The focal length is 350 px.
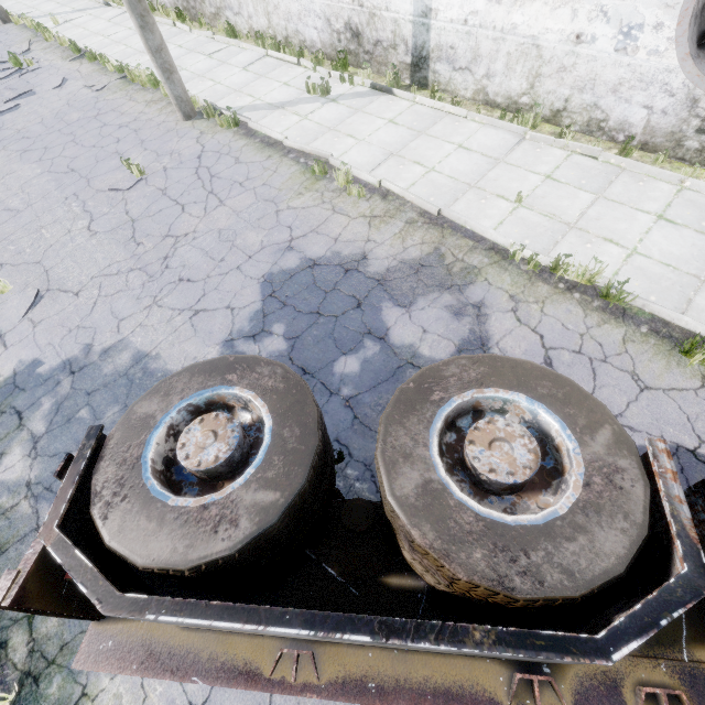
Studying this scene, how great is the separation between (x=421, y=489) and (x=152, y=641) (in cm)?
171

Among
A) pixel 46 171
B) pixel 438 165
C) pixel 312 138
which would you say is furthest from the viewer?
pixel 46 171

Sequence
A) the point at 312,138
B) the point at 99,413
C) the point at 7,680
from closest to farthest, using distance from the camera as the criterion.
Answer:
the point at 7,680
the point at 99,413
the point at 312,138

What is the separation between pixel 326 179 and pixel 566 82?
5142 millimetres

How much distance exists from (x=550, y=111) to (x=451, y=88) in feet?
8.30

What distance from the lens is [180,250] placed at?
6957mm

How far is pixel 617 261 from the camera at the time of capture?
5625mm

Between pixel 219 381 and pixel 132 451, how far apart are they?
23.4 inches

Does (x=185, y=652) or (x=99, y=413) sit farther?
(x=99, y=413)

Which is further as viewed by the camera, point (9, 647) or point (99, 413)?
point (99, 413)

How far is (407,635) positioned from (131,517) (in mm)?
1372

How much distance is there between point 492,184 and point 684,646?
23.4 ft

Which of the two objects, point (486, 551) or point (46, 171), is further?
point (46, 171)

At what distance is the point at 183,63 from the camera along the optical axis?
39.0ft

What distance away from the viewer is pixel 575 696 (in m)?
1.63

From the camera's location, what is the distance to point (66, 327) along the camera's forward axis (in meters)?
6.23

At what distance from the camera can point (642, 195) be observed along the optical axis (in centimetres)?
631

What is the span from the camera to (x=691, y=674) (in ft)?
5.38

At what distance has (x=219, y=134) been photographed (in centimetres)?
912

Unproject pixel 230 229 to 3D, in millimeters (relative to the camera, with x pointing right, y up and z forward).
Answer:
(-2456, 2479, 7113)

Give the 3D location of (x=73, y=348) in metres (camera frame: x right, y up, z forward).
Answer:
(-4.73, 0.07, 5.97)

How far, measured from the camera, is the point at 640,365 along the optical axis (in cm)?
471

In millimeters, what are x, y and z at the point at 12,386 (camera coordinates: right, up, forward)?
(-5498, -544, 5703)
